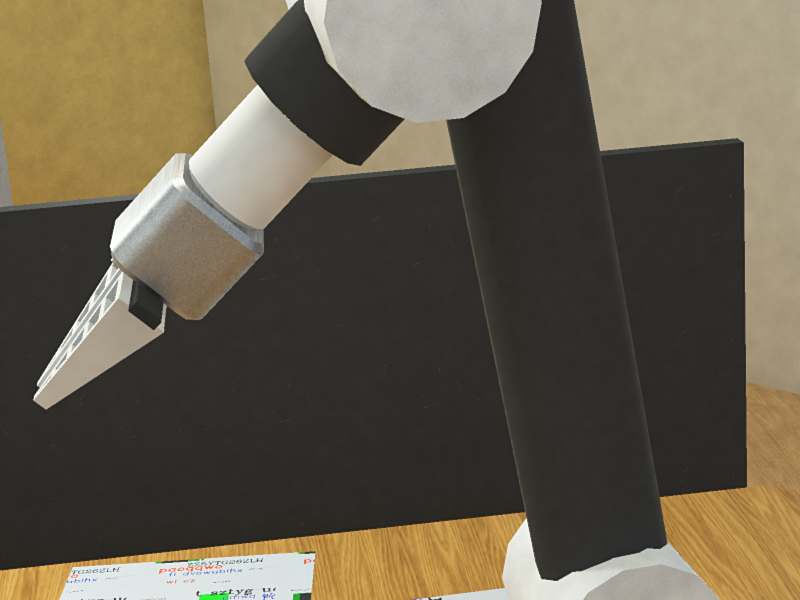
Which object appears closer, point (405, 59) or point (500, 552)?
point (405, 59)

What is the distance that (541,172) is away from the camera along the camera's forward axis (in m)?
0.815

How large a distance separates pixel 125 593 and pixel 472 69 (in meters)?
0.793

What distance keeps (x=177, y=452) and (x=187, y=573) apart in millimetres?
195

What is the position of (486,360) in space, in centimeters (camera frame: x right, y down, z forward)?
(8.2, 5.8, 159.7)

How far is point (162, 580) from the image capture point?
1409mm

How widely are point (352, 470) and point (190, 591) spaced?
27.3 cm

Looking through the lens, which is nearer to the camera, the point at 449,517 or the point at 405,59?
the point at 405,59

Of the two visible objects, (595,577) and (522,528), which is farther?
(522,528)

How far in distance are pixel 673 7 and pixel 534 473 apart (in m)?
3.304

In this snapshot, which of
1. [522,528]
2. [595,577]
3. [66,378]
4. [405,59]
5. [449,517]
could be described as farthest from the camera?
[449,517]

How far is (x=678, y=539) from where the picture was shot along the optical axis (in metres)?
1.414

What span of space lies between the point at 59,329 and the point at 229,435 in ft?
0.618

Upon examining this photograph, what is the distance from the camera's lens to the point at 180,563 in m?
1.437

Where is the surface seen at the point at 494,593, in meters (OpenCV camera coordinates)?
(0.069, 0.213, 1.219)

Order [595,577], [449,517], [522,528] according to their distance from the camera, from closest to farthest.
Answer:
1. [595,577]
2. [522,528]
3. [449,517]

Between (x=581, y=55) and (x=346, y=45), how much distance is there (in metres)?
0.162

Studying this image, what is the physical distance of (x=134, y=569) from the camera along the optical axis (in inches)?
56.39

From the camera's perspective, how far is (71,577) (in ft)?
4.679

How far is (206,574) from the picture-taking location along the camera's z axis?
141.3 cm

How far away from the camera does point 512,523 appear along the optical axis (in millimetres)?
1467

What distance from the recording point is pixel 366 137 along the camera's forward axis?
0.757 meters

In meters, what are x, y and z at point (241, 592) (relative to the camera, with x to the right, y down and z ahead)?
(-0.130, 0.240, 1.377)
